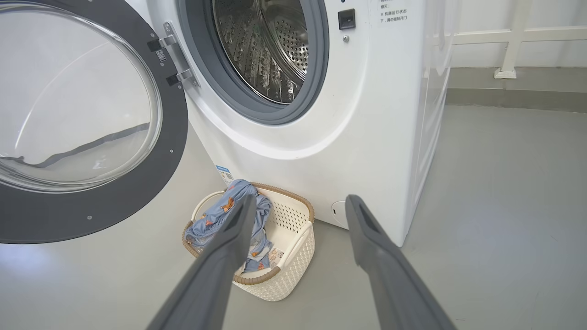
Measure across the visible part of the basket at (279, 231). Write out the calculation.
Actual size ≈ 22.7 cm
Edges: (266, 300), (288, 191)
Size in pixels = √((288 − 266)² + (300 − 191)²) = 111 px
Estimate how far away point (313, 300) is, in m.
0.46
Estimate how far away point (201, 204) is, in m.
0.56
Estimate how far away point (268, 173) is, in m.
0.58
